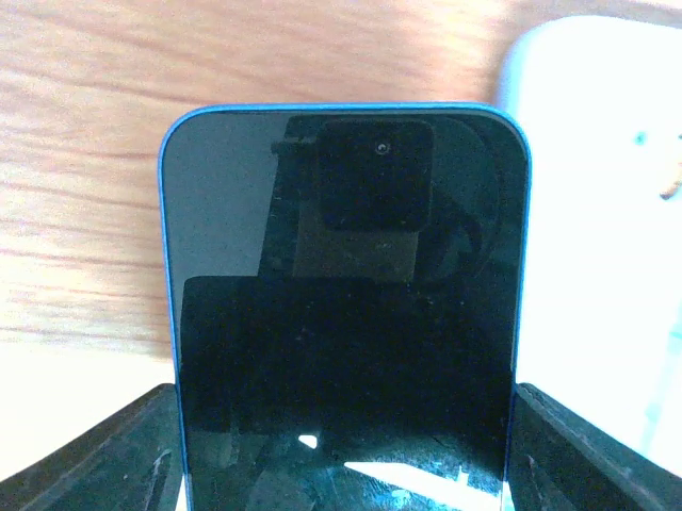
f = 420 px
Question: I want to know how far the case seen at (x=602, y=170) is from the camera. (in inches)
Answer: 4.5

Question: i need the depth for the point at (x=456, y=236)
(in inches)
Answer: 3.2

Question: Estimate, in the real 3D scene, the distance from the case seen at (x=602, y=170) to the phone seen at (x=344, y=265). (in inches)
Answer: 3.3

